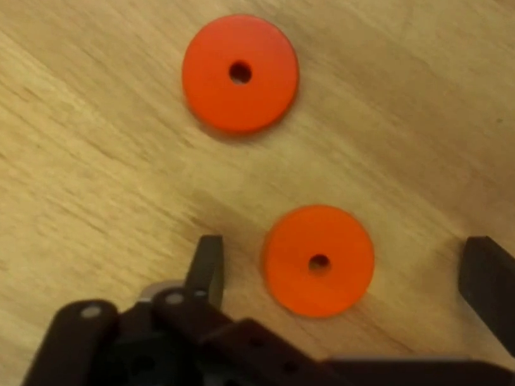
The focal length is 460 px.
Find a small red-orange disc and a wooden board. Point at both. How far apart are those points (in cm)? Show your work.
Small red-orange disc: at (240, 61), depth: about 14.4 cm
Wooden board: at (43, 180), depth: about 15.4 cm
Gap in the image plane: about 7.5 cm
Depth gap = 15.4 - 14.4 = 1.0 cm
Total distance = sqrt(gap in the image plane^2 + depth gap^2) = sqrt(7.5^2 + 1.0^2) = 7.6 cm
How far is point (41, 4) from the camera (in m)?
0.148
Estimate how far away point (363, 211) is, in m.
0.160
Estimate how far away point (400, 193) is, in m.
0.160
